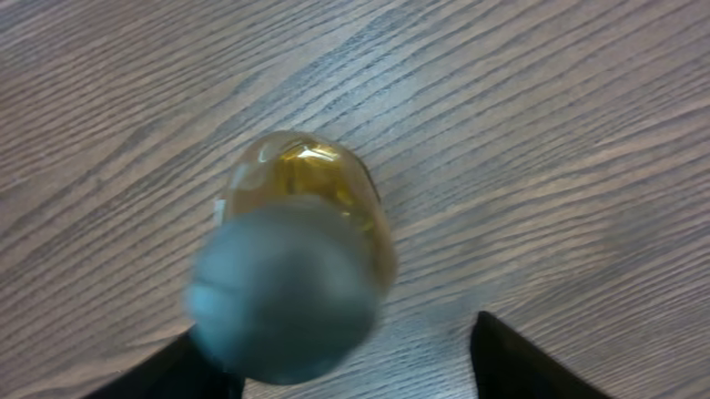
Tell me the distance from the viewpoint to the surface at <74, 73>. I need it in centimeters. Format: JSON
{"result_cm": 21.3}
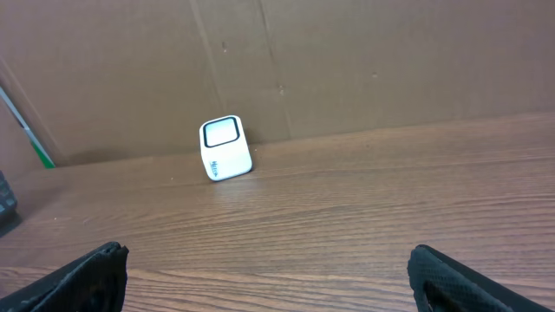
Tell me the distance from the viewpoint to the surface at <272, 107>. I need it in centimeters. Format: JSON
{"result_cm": 63.8}
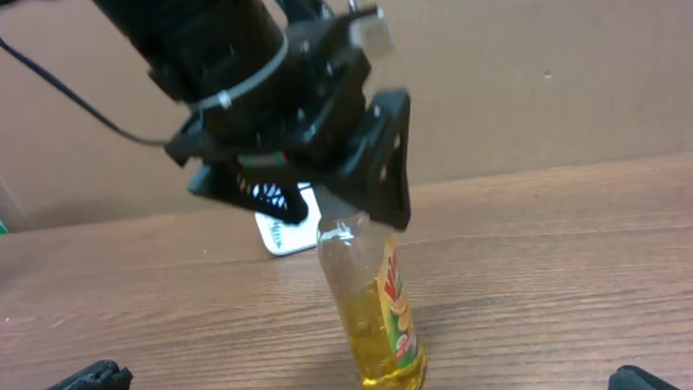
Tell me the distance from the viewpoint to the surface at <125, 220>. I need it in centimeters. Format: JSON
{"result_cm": 82.2}
